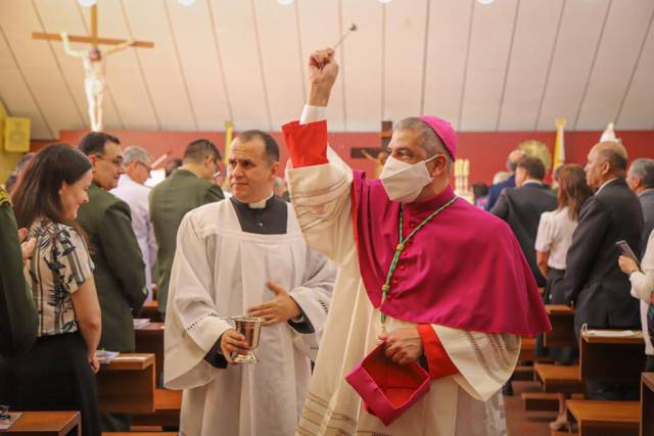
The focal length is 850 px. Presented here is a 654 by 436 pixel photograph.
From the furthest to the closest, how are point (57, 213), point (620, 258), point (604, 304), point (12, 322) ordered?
point (604, 304), point (620, 258), point (57, 213), point (12, 322)

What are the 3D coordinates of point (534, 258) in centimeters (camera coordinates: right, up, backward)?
(165, -32, -673)

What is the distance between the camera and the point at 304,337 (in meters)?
3.05

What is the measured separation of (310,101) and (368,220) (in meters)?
0.40

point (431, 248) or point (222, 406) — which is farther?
point (222, 406)

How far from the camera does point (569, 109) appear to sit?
49.5 ft

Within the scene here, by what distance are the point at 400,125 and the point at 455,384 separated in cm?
78

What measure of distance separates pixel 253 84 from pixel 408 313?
12.9 m

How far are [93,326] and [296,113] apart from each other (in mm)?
12959

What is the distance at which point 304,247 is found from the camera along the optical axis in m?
3.13

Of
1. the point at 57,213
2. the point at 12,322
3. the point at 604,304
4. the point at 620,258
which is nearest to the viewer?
the point at 12,322

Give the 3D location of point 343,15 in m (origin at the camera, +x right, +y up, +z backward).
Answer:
(0.27, 3.29, -13.80)

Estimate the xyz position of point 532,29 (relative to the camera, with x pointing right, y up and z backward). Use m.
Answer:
(3.34, 3.07, -13.77)

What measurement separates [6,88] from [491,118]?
346 inches

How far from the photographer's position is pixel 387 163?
97.7 inches

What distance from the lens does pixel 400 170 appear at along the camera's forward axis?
8.06ft

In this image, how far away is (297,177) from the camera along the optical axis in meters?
2.55

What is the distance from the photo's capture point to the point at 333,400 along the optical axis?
252cm

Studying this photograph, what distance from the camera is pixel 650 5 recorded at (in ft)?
44.2

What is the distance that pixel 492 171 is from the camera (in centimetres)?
1510

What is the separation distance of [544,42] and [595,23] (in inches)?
33.0

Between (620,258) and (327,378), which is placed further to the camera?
(620,258)

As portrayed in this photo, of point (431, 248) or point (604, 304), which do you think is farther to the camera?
point (604, 304)
